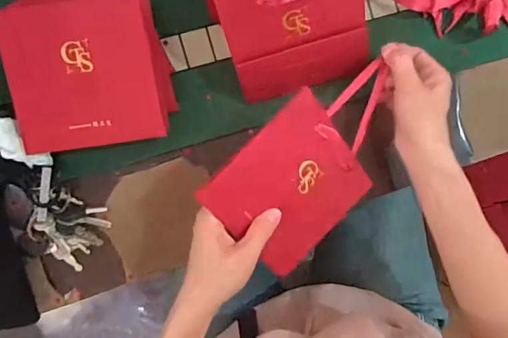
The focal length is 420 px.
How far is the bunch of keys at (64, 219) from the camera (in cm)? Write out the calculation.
Endpoints: (30, 189), (103, 242)
Real span ~ 10.0 cm
Apparent span = sqrt((103 - 30)**2 + (242 - 189)**2) = 90 px
Distance = focal length * real span / apparent span = 420 * 10.0 / 90 = 46.7 cm
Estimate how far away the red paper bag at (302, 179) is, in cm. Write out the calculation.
Endpoints: (386, 68), (225, 229)
Real span ~ 22.3 cm
Apparent span = sqrt((386 - 225)**2 + (229 - 68)**2) = 228 px
Distance = focal length * real span / apparent span = 420 * 22.3 / 228 = 41.1 cm
